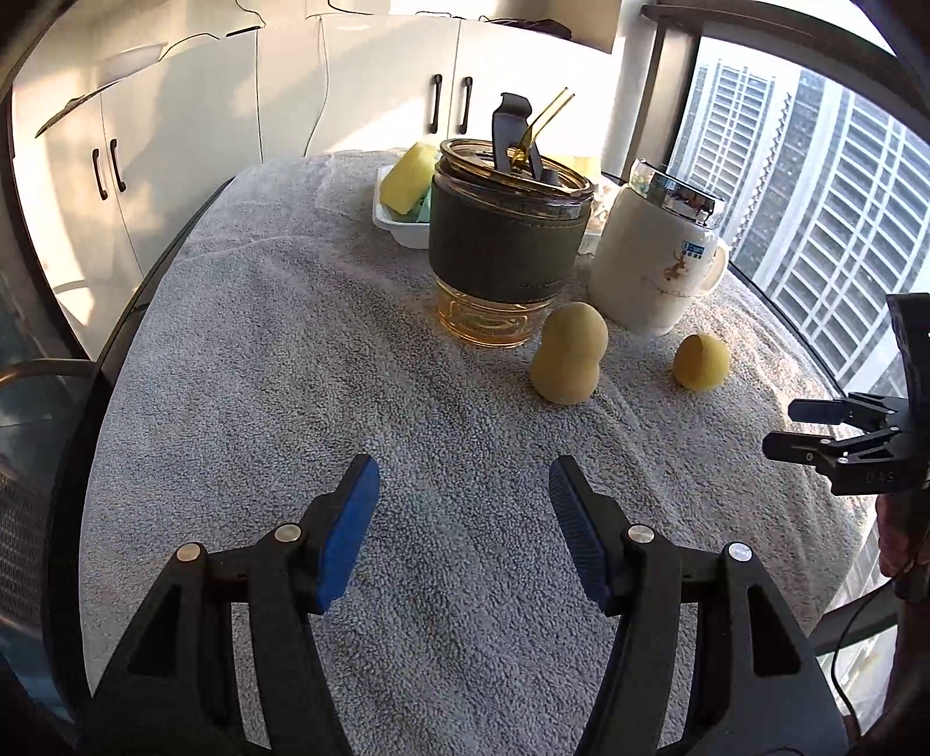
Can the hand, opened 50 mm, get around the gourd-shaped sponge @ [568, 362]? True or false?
True.
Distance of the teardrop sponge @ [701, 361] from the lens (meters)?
0.19 m.
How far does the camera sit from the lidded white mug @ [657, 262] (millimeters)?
208 mm.
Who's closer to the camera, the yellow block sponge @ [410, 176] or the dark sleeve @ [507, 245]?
The dark sleeve.
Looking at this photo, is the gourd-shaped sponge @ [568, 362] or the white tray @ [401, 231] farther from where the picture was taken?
The white tray.
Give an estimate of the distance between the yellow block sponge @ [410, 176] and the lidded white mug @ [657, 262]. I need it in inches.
8 in.
